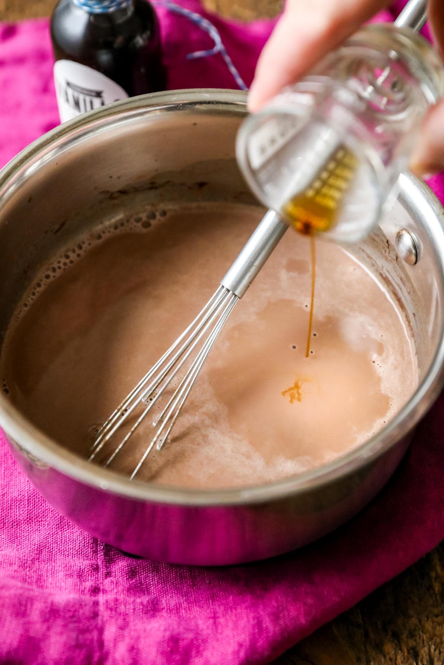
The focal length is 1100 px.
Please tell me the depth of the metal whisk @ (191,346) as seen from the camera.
It's about 50.0 cm away.
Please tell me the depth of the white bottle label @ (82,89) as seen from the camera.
It's about 54.9 cm away.
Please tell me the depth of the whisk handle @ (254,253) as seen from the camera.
It's about 47.0 cm away.
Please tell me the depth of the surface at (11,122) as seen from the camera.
It's about 59.9 cm away.
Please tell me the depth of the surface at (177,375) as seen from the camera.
It's about 50.9 cm away.
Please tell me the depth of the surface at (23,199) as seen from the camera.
It's about 49.9 cm away.
